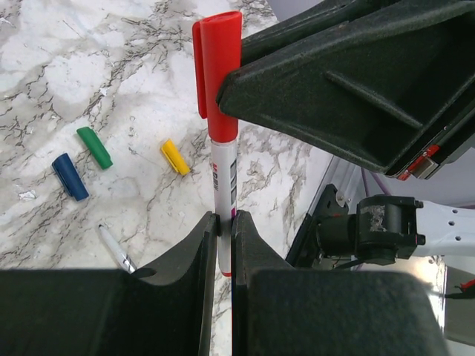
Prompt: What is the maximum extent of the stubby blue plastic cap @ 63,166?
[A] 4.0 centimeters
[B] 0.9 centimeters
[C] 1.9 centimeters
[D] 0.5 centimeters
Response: A

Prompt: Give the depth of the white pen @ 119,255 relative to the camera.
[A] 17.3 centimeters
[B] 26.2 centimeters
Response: B

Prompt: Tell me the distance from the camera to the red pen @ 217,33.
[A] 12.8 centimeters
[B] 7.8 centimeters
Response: B

